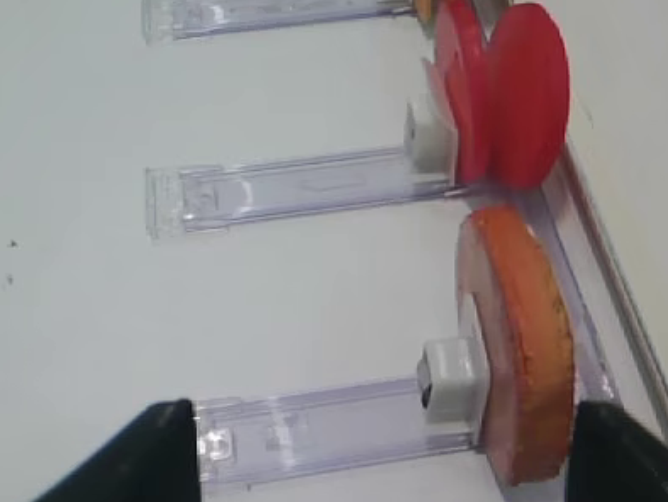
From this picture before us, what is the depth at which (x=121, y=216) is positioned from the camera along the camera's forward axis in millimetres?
418

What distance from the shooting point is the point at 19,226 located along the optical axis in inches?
16.50

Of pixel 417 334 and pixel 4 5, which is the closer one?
pixel 417 334

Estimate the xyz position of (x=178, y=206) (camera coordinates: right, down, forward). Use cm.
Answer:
(-7.7, -2.2, 41.7)

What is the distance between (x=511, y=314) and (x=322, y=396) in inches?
4.65

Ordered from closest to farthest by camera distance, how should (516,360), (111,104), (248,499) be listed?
(516,360) < (248,499) < (111,104)

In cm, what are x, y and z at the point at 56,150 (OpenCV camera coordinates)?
(-14.5, -5.3, 44.6)

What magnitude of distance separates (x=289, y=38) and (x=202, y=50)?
0.164 feet

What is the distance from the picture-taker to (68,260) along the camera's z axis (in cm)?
40.5

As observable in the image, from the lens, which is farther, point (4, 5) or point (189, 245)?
point (4, 5)

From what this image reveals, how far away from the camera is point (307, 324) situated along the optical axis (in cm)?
37.1

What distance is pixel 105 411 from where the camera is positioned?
35.9cm

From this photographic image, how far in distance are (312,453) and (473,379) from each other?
0.08 metres

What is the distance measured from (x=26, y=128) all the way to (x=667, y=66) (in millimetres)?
344

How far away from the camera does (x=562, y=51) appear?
12.83 inches

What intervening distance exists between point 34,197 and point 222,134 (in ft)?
0.32

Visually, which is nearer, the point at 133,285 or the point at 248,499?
the point at 248,499

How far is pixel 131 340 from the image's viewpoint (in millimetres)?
378

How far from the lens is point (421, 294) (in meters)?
0.38

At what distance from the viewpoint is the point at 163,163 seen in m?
0.43

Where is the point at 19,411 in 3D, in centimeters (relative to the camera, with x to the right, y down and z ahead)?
(-13.3, 6.8, 36.2)

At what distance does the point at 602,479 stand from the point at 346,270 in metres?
0.29

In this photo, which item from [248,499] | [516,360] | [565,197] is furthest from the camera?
[565,197]
